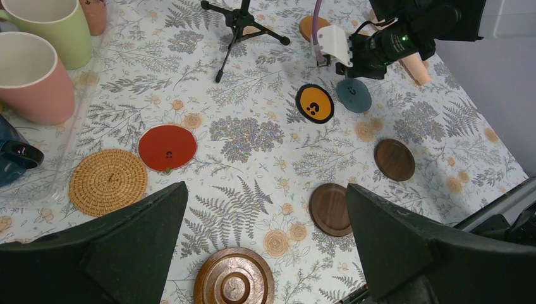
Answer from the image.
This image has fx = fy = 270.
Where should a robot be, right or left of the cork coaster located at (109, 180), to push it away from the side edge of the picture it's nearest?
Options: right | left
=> left
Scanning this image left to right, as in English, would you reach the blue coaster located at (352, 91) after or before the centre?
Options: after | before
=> after
